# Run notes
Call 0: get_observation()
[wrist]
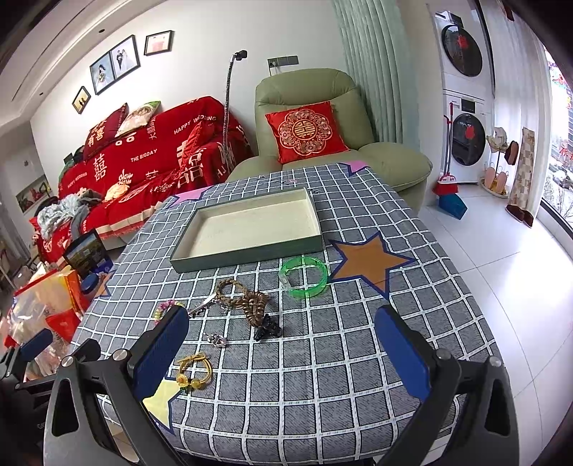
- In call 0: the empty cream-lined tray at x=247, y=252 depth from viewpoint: 0.378 metres
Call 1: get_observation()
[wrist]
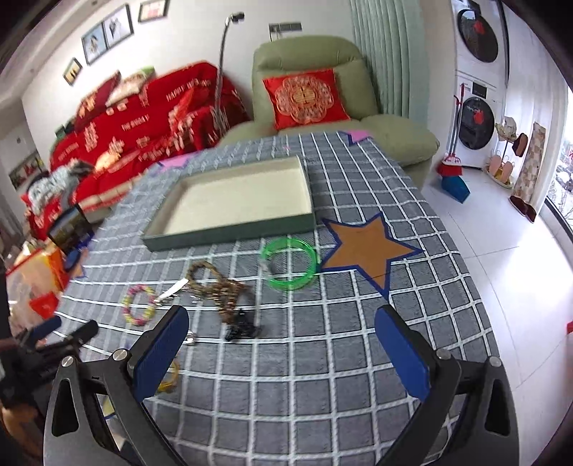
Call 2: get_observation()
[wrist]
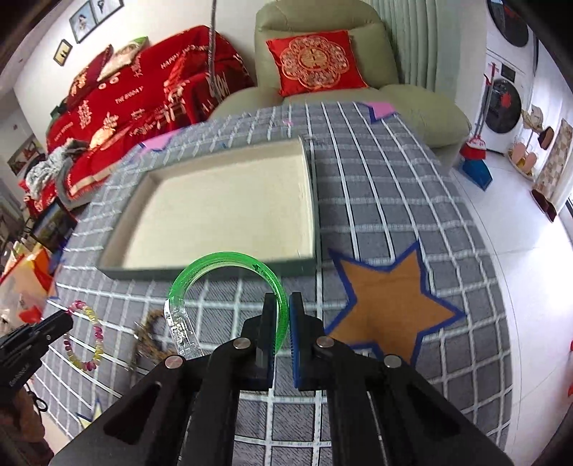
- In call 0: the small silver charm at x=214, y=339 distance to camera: 0.280 metres
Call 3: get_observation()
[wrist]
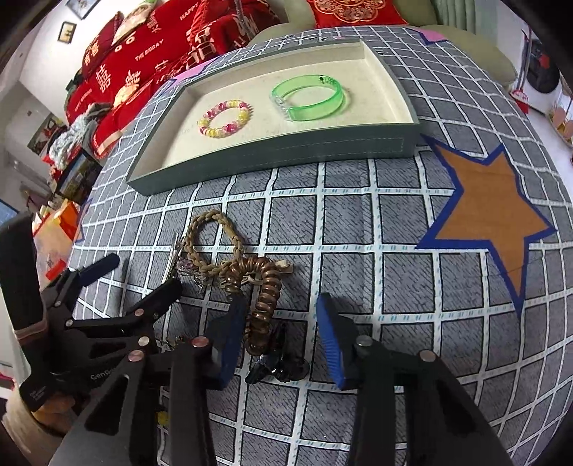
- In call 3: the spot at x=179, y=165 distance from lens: 0.174 metres
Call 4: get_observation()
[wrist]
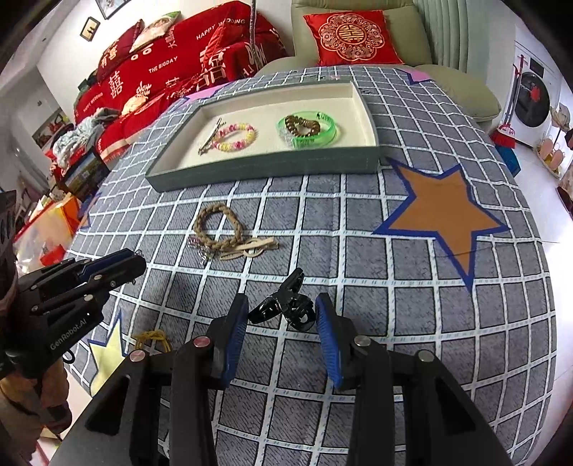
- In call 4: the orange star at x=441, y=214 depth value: 0.166 metres
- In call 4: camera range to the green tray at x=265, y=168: 0.222 metres
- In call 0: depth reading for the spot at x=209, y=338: 0.280 metres
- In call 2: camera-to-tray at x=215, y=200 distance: 0.297 metres
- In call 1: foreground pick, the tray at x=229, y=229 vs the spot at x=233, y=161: the tray at x=229, y=229
